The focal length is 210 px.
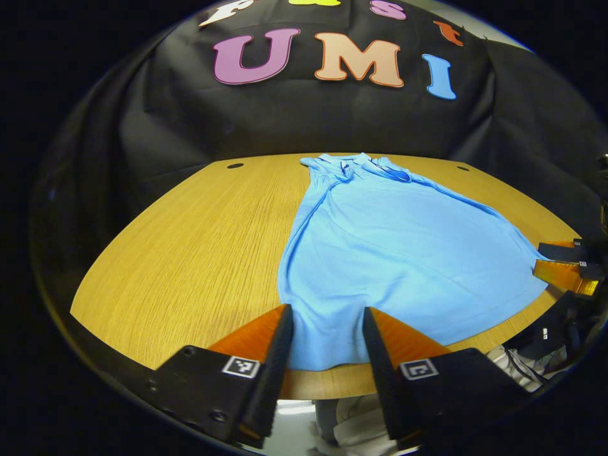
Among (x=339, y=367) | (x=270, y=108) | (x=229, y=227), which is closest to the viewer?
(x=339, y=367)

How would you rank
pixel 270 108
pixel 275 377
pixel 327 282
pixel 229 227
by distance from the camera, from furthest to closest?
pixel 270 108, pixel 229 227, pixel 327 282, pixel 275 377

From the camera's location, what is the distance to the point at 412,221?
255mm

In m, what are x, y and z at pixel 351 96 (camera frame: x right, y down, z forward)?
(0.147, -0.525, 0.555)

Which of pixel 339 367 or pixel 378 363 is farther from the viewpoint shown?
pixel 339 367

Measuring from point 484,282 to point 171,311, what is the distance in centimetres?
31.9

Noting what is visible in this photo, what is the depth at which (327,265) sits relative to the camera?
0.20m

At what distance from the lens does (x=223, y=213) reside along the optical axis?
310 millimetres

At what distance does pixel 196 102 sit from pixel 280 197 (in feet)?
2.00

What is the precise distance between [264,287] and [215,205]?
9.06 inches

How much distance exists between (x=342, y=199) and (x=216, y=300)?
24.9 cm

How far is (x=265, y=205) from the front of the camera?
0.32 metres

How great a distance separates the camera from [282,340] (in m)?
0.10

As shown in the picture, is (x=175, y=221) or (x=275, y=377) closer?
(x=275, y=377)

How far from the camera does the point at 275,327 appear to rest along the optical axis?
0.358 feet

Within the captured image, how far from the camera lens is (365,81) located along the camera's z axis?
51.2cm

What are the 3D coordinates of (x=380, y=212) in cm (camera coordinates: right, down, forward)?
(11.3, -2.7, 28.2)

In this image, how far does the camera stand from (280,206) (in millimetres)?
317

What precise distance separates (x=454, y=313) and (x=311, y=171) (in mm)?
403

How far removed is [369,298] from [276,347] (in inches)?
3.76

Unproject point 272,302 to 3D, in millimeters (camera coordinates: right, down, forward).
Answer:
(-29, 71, 160)

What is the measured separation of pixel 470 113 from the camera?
1.762 ft

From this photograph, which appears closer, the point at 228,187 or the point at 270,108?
the point at 228,187
